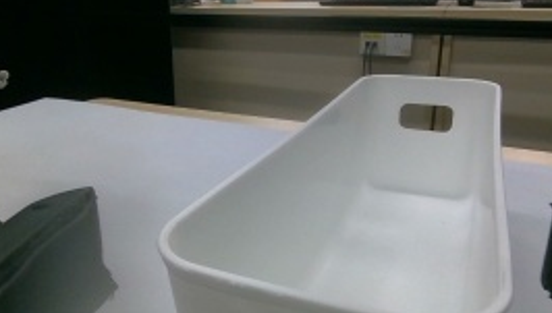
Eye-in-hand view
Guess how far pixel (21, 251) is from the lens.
Somewhere near 0.065 meters.
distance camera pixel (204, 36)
Around 1.778 meters.
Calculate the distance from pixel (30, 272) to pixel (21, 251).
They're about 0.003 meters apart.
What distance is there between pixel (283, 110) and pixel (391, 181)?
About 1.393 meters.
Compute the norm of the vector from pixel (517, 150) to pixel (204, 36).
Roughly 1.461 meters.
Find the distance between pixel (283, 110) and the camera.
I'd estimate 1.750 meters.
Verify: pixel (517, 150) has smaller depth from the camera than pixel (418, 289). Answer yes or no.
No.
